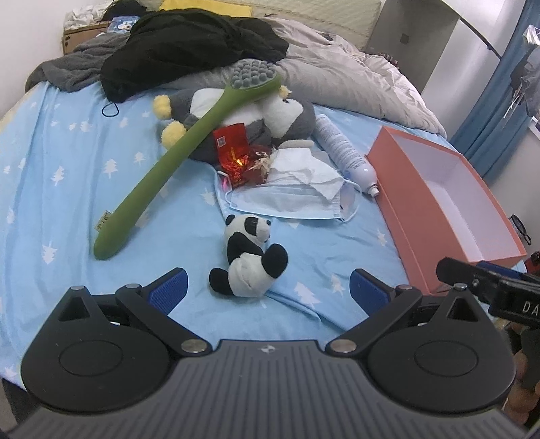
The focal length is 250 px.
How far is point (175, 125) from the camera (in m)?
0.369
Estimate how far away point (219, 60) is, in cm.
56.2
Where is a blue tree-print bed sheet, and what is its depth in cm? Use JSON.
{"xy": [61, 162], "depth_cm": 35.2}
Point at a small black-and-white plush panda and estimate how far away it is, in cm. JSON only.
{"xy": [251, 258], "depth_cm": 28.4}
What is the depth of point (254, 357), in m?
0.056
